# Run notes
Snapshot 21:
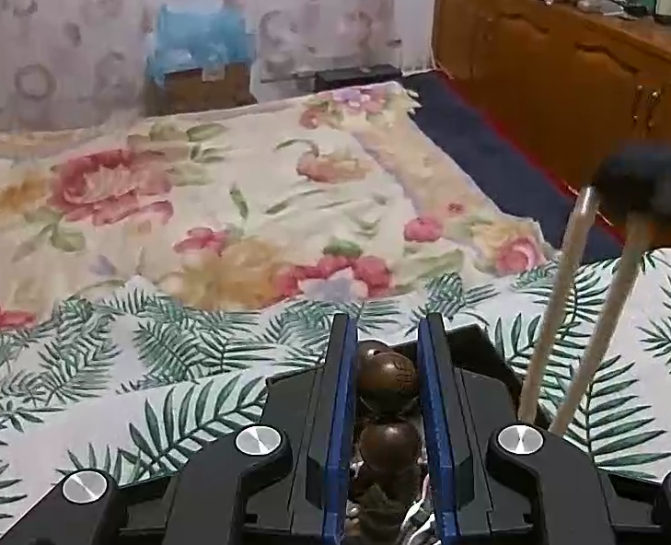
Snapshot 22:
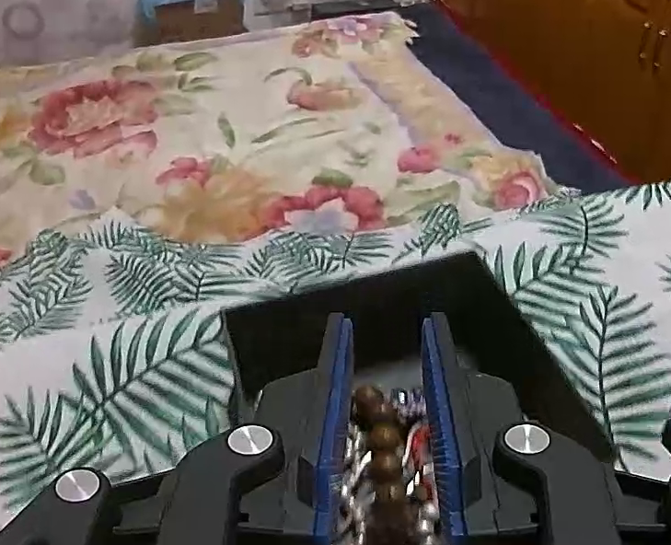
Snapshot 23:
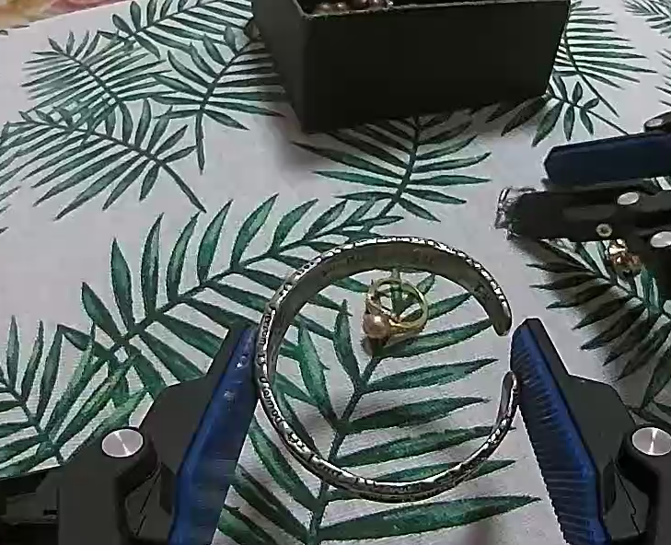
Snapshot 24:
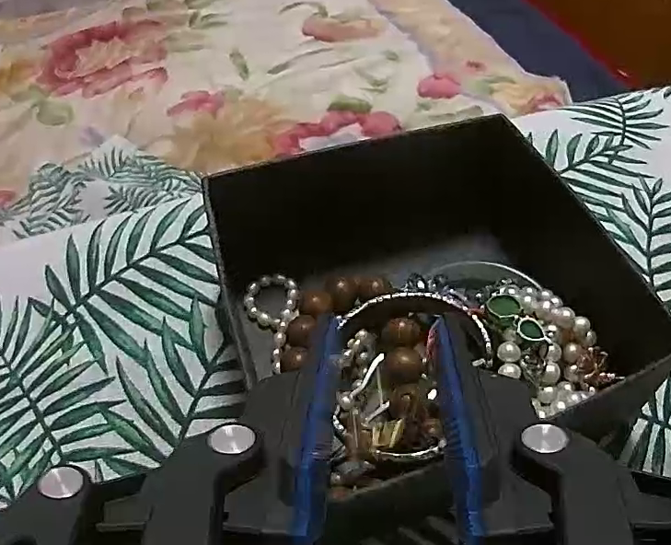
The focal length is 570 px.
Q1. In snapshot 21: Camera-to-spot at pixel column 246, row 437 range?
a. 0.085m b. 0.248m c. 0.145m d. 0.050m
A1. a. 0.085m

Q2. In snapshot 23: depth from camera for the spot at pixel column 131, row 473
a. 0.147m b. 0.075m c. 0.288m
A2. b. 0.075m

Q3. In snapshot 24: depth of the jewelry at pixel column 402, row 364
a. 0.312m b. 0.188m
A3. b. 0.188m

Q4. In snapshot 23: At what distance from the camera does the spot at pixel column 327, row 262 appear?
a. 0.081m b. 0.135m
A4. b. 0.135m

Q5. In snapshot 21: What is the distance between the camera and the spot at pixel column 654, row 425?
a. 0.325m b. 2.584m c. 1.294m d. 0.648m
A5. a. 0.325m

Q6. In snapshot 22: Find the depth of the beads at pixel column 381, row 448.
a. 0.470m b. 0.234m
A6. b. 0.234m

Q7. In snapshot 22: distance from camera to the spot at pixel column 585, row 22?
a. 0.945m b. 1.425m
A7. b. 1.425m

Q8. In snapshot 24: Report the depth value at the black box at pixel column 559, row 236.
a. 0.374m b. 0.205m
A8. b. 0.205m

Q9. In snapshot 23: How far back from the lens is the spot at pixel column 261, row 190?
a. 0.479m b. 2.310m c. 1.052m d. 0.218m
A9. d. 0.218m

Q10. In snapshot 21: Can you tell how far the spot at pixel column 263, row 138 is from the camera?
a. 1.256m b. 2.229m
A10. a. 1.256m

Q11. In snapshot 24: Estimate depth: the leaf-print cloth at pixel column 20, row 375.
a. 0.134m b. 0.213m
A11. b. 0.213m

